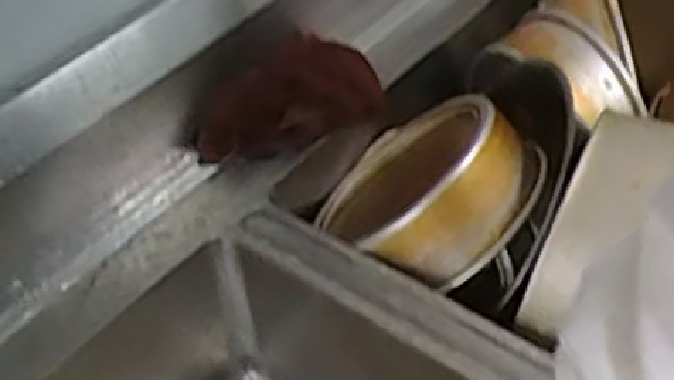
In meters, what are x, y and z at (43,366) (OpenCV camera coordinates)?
(-0.210, 0.126, 0.659)

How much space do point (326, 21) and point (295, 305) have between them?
267 millimetres

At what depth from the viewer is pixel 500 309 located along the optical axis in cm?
68.3

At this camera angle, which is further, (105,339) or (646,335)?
(105,339)

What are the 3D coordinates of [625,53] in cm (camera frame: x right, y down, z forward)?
(27.8, -13.1, 89.1)

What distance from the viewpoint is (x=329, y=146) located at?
2.720ft

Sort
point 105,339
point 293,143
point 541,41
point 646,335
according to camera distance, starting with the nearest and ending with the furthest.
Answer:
point 646,335 → point 105,339 → point 293,143 → point 541,41

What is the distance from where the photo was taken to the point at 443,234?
69.8 centimetres

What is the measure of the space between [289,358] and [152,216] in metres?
0.19

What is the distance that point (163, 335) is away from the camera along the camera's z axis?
30.03 inches

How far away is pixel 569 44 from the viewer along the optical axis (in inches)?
35.38

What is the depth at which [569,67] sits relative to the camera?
88.8 cm

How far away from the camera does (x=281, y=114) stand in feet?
2.71

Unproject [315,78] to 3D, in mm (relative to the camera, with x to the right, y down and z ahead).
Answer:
(-20, -100, 841)

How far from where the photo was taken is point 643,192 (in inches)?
26.18

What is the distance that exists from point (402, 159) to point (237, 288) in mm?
202

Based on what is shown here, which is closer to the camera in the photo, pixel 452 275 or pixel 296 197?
pixel 452 275

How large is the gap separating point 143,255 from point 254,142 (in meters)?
0.15

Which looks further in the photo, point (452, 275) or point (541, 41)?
point (541, 41)

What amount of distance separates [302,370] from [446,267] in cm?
20.9

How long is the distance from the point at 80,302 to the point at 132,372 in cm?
8.2

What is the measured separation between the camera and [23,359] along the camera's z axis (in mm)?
662

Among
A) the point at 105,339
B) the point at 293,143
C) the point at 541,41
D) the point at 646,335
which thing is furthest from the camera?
the point at 541,41
